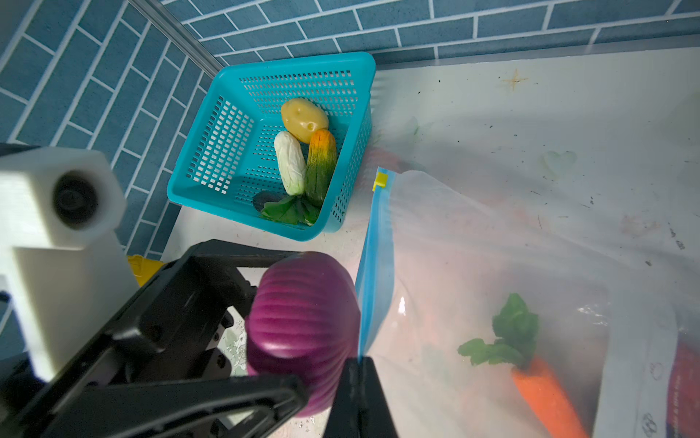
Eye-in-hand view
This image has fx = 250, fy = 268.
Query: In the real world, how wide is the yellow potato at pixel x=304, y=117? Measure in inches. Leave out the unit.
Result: 2.6
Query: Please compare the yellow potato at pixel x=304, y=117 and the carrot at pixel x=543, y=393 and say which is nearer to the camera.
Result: carrot
